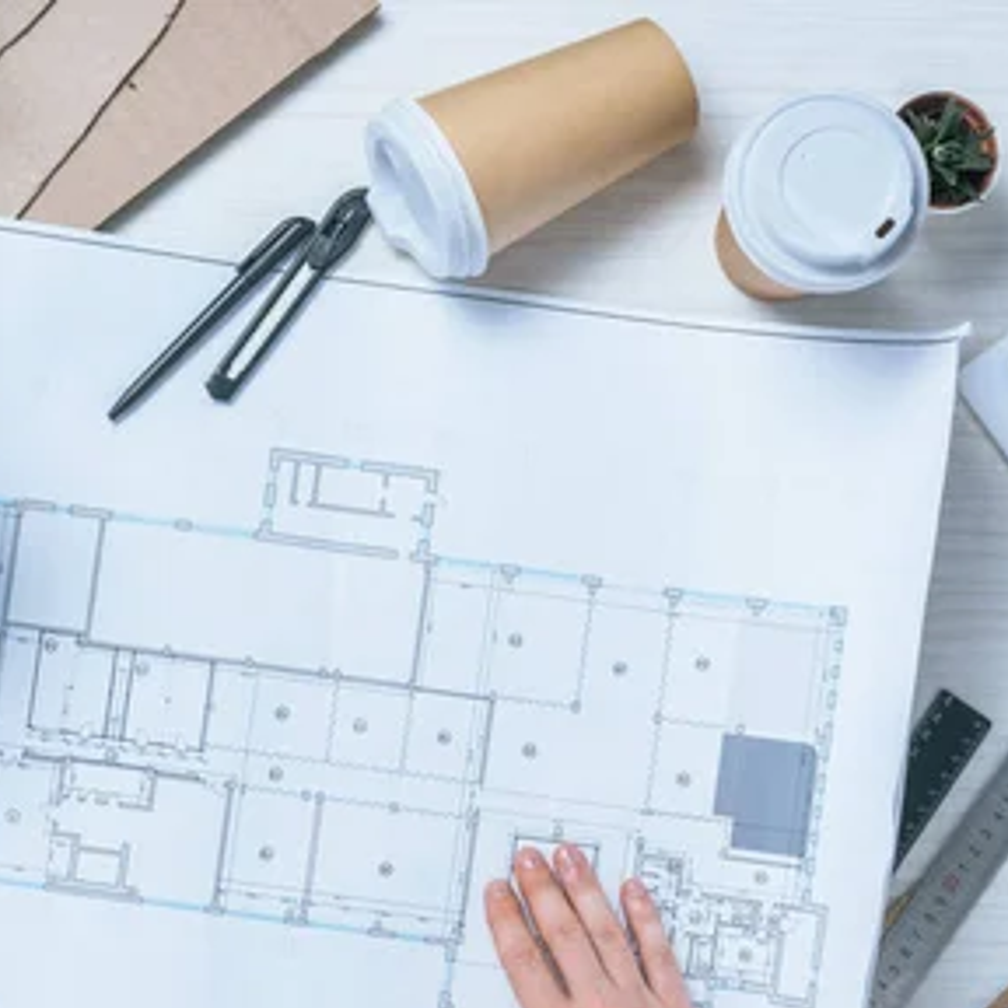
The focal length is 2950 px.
(1) Work out how far the black pen at pixel 295,292 is from the camera's viewpoint.
A) 0.48m B) 0.71m C) 1.04m D) 1.53m
Solution: D
(2) Compute the norm of the vector from the metal ruler at pixel 999,820 to the black pen at pixel 295,292.
A) 0.07m B) 0.25m C) 0.13m D) 0.47m
Solution: D
(3) Distance of the white paper cup at pixel 820,197 from the lens?
A) 3.23m B) 0.68m C) 1.48m
Solution: C
(4) What's the range from the camera to the metal ruler at pixel 999,820?
A) 7.70m B) 4.55m C) 1.59m D) 2.69m
Solution: C
(5) Depth to the spot at 635,299, please.
A) 1.56m B) 3.04m C) 5.90m
Solution: A
